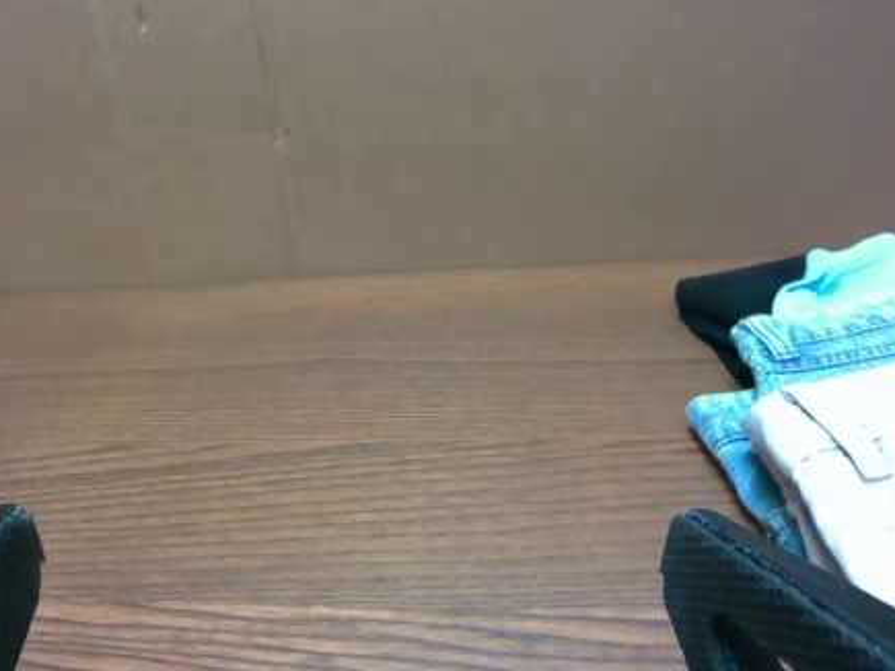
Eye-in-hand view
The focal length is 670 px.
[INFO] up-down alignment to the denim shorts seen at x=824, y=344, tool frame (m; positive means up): -0.105
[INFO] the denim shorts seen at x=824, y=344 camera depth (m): 0.366
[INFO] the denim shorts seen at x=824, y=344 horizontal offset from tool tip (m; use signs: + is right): 0.261
